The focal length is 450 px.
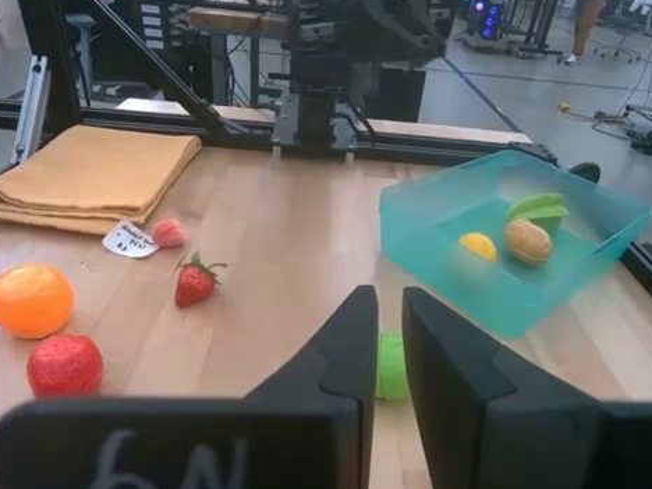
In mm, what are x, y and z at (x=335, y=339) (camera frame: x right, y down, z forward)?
(2, 16, 77)

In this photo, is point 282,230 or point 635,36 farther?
point 635,36

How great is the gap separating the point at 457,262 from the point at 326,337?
342 millimetres

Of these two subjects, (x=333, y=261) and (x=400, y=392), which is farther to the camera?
(x=333, y=261)

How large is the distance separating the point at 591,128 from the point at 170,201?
3798 mm

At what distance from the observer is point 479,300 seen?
0.40m

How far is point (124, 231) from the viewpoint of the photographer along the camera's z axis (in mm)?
462

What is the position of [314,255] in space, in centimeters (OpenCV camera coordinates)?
(-1.2, 1.1, 47.5)

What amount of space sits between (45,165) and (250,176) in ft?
0.79

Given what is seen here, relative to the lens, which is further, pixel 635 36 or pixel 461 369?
pixel 635 36

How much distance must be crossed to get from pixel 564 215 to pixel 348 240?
266 millimetres

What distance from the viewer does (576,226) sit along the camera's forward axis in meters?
0.55

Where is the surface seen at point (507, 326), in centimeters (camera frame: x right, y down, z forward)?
(15.7, 7.1, 38.4)

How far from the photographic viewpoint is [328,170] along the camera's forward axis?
0.65 m

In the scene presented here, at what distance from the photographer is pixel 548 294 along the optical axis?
1.188ft

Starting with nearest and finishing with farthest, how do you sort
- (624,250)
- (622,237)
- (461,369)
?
(461,369) < (622,237) < (624,250)

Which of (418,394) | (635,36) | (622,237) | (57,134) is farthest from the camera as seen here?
(635,36)

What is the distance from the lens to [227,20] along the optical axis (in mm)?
1774

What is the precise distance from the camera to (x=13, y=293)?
0.32 m

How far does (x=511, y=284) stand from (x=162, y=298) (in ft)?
0.98

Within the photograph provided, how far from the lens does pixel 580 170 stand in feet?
2.07

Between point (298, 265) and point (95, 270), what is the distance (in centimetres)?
18.8

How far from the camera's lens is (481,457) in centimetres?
6.0
